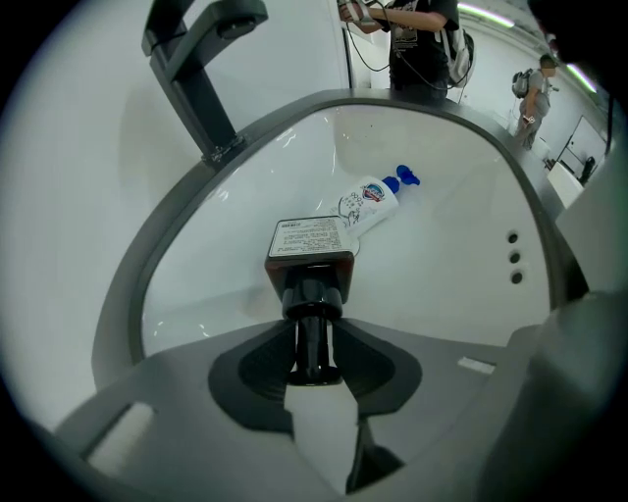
1. The white sink near (441, 244) — depth (mm)?
179 mm
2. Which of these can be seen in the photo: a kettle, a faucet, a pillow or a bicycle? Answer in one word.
Faucet
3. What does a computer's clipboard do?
It temporarily holds text or files you have copied or cut so you can paste them elsewhere.
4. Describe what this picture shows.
A gripper holds a dark bottle with a label over a white sink where a white pump bottle with a blue top is lying, with people in the background.
